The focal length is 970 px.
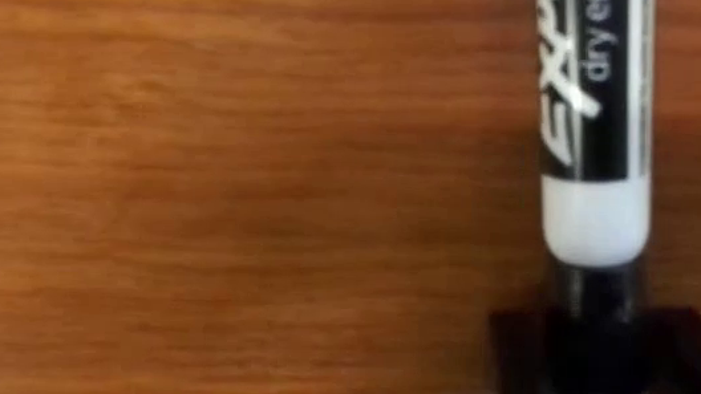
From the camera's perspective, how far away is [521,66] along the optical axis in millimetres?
162

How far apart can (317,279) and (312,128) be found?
0.091 feet

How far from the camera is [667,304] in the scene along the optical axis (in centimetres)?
16.8

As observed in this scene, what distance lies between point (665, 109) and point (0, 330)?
0.420 feet

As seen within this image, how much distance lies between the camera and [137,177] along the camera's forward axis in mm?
177

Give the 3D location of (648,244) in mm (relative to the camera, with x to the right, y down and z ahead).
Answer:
(47, 8, 151)

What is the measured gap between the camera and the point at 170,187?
6.96 inches

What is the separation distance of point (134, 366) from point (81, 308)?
15 mm

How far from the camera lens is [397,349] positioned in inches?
7.01

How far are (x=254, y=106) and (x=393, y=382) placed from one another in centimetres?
5.6

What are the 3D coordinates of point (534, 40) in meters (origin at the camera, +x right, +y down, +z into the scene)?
(0.030, -0.026, 0.160)

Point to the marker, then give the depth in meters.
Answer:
[598, 51], 0.135 meters

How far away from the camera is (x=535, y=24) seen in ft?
0.523

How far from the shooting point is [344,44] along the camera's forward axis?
16.5cm

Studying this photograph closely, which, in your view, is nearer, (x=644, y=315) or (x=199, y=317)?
(x=644, y=315)

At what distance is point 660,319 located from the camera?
15.6 cm
